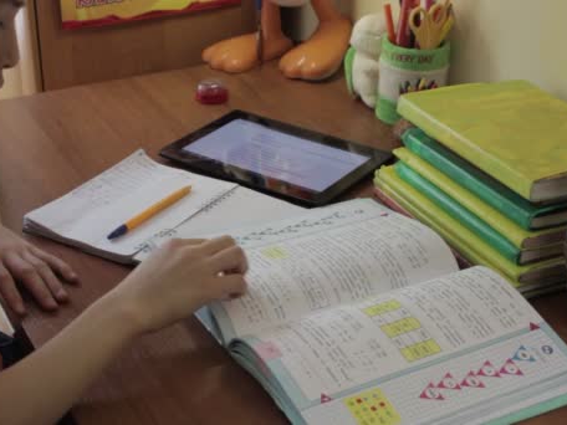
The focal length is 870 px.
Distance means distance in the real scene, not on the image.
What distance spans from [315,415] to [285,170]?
45cm

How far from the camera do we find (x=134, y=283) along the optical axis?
78cm

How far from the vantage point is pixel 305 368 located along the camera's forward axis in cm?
72

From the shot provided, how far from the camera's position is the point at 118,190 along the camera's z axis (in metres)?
1.03

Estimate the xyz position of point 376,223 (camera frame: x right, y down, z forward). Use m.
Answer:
(0.10, 0.01, 0.94)

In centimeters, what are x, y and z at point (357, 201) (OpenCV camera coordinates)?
(8, -1, 100)

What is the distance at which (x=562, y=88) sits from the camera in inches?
41.9

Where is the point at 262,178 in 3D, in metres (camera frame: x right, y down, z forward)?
(-0.03, -0.04, 1.06)

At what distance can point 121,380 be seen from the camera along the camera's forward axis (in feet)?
2.48

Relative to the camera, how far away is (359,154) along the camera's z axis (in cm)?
112

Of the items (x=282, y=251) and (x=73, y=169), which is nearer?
(x=282, y=251)

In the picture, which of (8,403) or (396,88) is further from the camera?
(396,88)

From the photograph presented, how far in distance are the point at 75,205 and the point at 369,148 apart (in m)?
0.38

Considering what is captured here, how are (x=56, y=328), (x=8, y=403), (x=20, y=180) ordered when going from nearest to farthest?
1. (x=8, y=403)
2. (x=56, y=328)
3. (x=20, y=180)

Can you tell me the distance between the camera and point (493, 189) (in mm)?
880

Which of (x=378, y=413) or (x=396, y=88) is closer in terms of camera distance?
(x=378, y=413)

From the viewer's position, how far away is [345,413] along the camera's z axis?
27.1 inches

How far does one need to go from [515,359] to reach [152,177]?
50 centimetres

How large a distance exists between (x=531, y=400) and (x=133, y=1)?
98 centimetres

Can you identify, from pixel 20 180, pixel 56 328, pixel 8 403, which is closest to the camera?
pixel 8 403

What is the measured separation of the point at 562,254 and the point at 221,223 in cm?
36

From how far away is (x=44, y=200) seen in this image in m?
1.02

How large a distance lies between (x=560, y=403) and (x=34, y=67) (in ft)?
3.43
